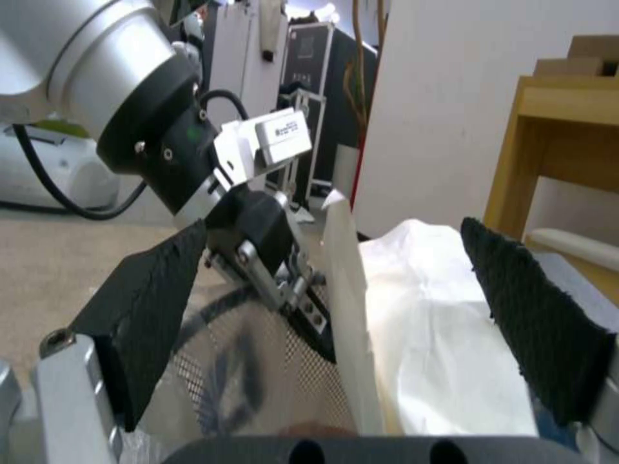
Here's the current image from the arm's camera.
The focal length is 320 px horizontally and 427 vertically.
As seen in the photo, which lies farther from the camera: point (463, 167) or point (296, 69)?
point (296, 69)
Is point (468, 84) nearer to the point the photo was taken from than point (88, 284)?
No.
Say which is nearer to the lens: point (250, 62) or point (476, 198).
point (476, 198)
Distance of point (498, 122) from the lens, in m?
1.59
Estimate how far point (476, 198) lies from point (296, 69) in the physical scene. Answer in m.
2.31
